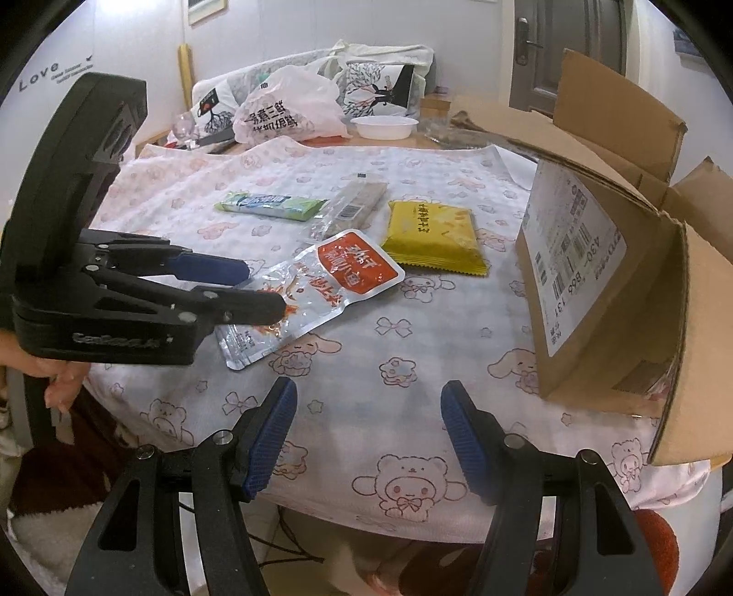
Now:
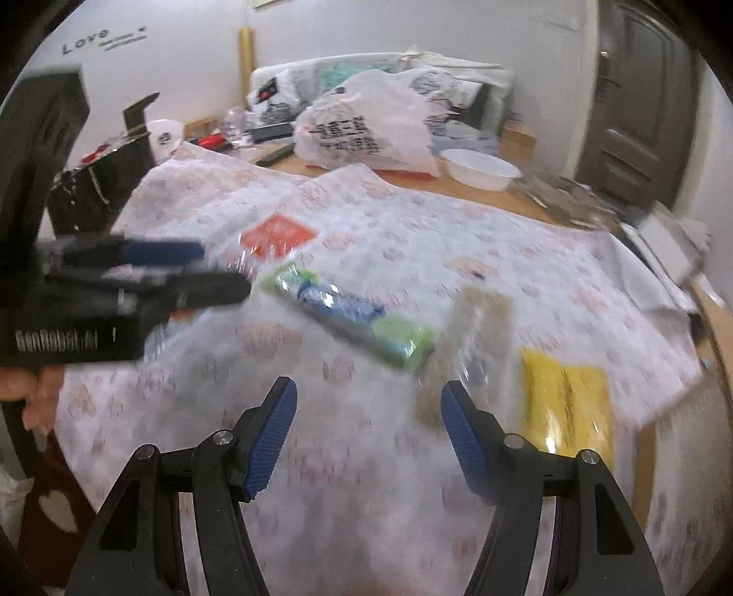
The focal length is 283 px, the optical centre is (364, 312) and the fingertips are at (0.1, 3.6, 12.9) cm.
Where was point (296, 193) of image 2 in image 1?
[237, 160]
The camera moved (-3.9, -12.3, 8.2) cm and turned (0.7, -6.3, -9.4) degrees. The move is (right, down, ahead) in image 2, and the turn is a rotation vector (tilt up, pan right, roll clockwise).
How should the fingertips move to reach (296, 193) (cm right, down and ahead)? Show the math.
Same point in image 1: (237, 160)
Lens distortion: too large to triangulate
Depth ≈ 30.8 cm
Right of the camera ≈ -8.1 cm
Down from the camera ≈ -14.1 cm
Offset = (right, down, depth) - fingertips = (-8.1, -14.1, 30.8) - (0.1, 3.6, 12.9) = (-8.2, -17.7, 17.9) cm
Between the fingers? no
